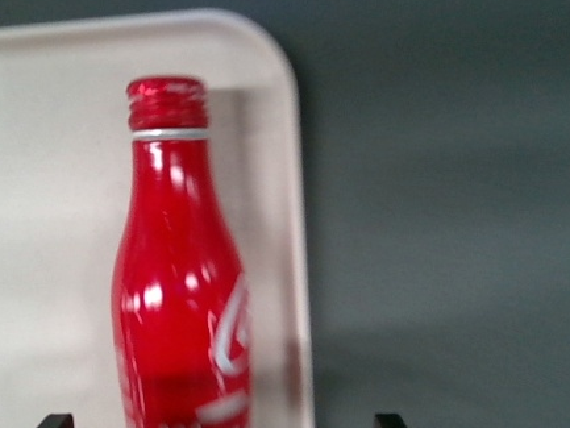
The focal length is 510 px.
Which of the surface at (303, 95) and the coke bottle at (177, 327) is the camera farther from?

surface at (303, 95)

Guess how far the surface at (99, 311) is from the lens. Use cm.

22.2

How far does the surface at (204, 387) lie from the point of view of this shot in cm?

17.5

